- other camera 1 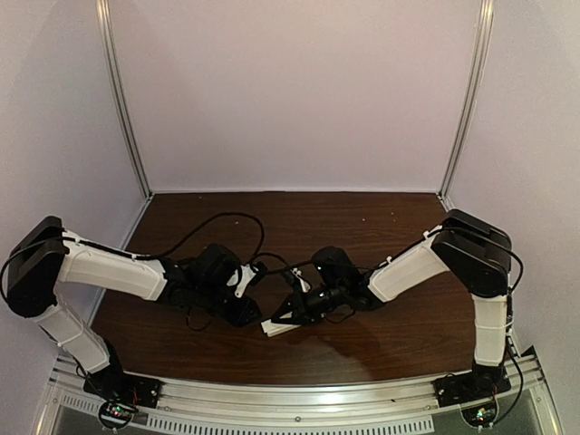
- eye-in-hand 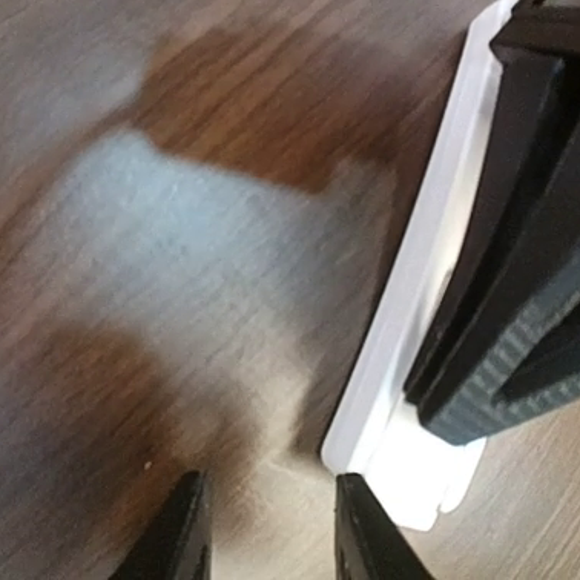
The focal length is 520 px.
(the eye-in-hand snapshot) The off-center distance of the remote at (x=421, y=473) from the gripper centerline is 3.5 cm right.
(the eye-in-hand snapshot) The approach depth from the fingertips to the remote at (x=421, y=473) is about 1.3 cm.
